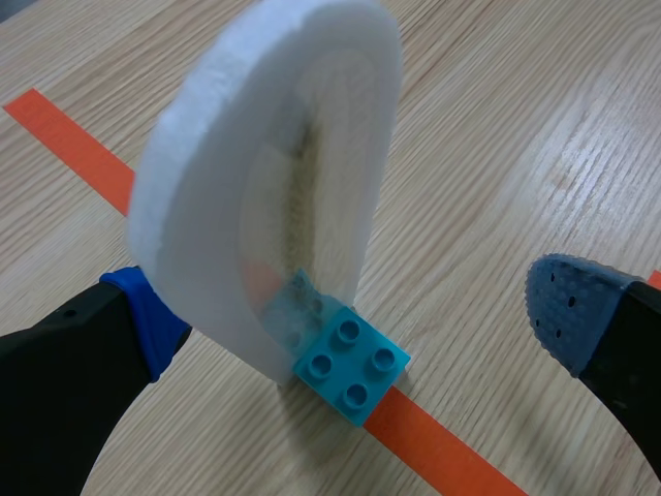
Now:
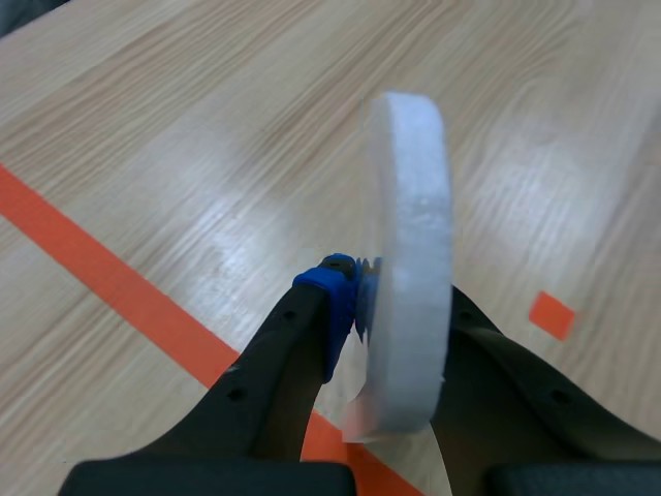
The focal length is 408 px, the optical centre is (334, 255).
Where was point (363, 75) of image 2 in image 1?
[447, 22]
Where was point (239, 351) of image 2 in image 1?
hidden
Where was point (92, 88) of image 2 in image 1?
[156, 36]
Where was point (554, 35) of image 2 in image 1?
out of view
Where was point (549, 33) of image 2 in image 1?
out of view
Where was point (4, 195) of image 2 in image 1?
[73, 149]
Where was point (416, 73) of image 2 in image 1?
[508, 19]
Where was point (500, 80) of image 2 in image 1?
[608, 25]
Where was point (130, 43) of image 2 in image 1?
out of view
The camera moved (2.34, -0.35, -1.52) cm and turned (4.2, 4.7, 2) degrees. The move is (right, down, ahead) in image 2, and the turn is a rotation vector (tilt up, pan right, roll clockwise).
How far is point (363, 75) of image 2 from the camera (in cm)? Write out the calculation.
In image 1: (447, 22)
Lens distortion: small
With the camera's turn undone = (447, 22) rotated by (-4.2, -4.7, -2) degrees = (401, 61)
Parallax in x = 401 - 363 = 38 px
Pixels from centre = 401 - 334 = 67 px
Depth = (focal length · move right - pixels from centre · move ahead) / parallax = (408 · 2.34 - 67 · (-1.52)) / 38 = (954.72 - (-101.84)) / 38 = 1056.56 / 38 = 27.8 cm
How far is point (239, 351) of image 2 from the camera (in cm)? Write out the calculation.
In image 1: hidden, so can't triangulate
Depth by eye ≈ 19.1 cm
